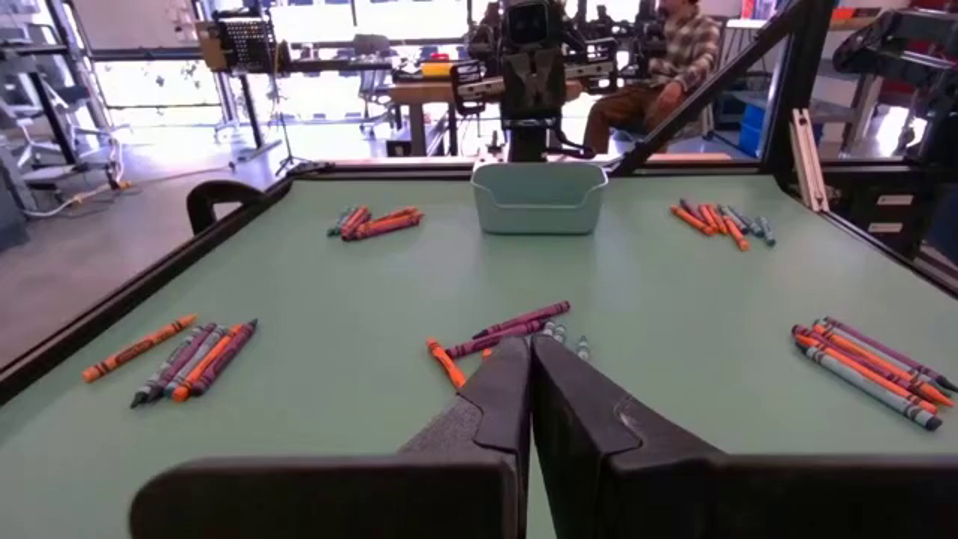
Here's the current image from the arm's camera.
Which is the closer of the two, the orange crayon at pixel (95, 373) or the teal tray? the orange crayon
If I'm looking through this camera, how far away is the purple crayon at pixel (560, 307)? 412mm
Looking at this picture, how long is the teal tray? 142mm
